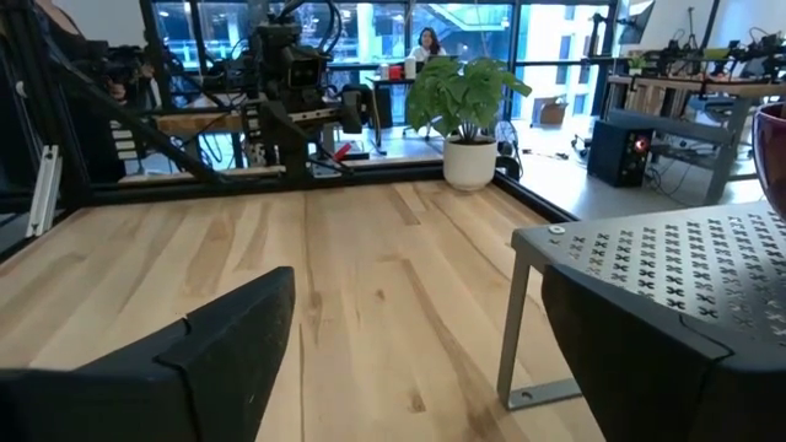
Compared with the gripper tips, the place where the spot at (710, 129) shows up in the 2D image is higher.
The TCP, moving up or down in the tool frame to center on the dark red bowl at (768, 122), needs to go 3.4 cm up.
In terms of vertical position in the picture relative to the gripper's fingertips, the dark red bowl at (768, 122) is further up.
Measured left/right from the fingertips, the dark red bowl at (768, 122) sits 15.1 cm right.
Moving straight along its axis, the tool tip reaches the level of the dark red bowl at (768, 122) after 7.8 cm.
